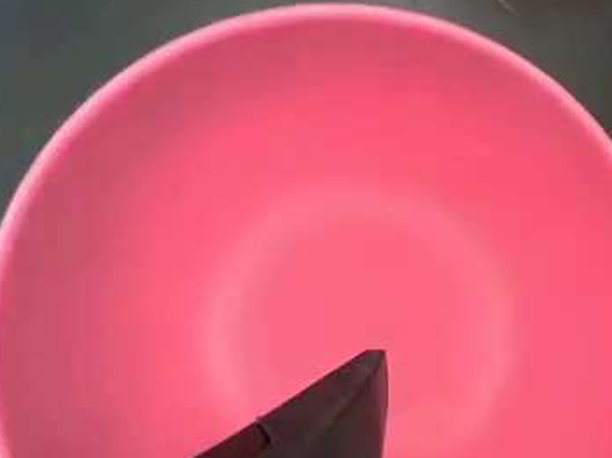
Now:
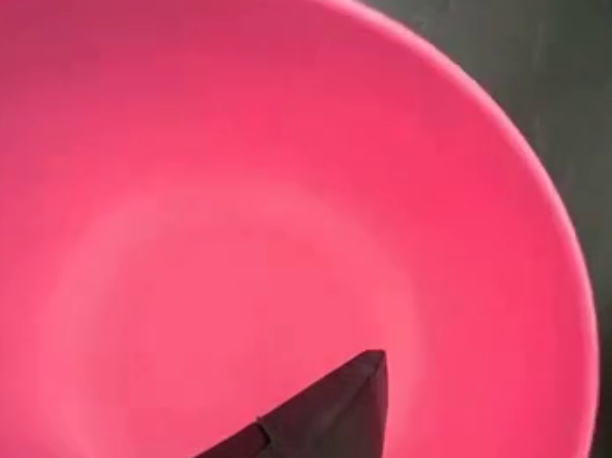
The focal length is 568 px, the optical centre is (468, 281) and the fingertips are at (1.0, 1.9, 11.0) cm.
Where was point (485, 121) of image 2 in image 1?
[578, 130]
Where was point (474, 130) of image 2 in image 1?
[569, 140]
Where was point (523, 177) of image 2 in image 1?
out of view
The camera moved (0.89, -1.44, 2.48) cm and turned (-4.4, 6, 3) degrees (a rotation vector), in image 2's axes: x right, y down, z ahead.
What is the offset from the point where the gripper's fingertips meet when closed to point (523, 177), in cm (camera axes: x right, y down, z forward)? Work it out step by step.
Match in image 1: out of view, so can't triangulate
Estimated depth ≈ 11.7 cm
Right of the camera = (x - centre x) × depth / focal length = (523 - 468) × 11.7 / 568 = 1.1 cm
Down from the camera = (y - centre y) × depth / focal length = (177 - 281) × 11.7 / 568 = -2.1 cm
From the fingertips = (right, down, depth) - fingertips = (1.1, -2.1, 11.7) - (1.0, 1.9, 11.0) = (0.1, -4.0, 0.7) cm
Would the fingertips close on that exact spot? no
